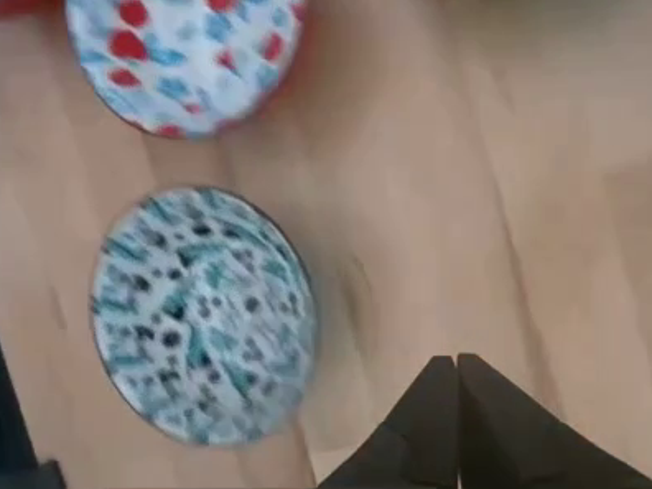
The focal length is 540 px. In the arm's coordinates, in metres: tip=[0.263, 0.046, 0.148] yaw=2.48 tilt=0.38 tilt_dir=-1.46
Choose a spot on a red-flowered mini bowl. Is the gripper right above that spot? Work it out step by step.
Red-flowered mini bowl: at (185, 50)
Spot straight below the gripper: (517, 296)
Gap right in the picture: about -0.170 m
Gap up in the picture: about 0.127 m
Picture right, in the arm's axes = (cos(yaw), sin(yaw)) = (cos(2.48), sin(2.48)) = (-0.789, 0.614)
Picture up, in the arm's axes = (-sin(yaw), cos(yaw)) = (-0.614, -0.789)
Move = gap right * picture right + gap up * picture up = -0.170 * (-0.789, 0.614) + 0.127 * (-0.614, -0.789) = (0.056, -0.205) m
Goal = tip + move = (0.263, 0.046) + (0.056, -0.205) = (0.319, -0.159) m
Distance to move = sqrt(0.056^2 + (-0.205)^2) = 0.213 m
Lined up (within 0.02 m)? 0.213 >= 0.02, so no
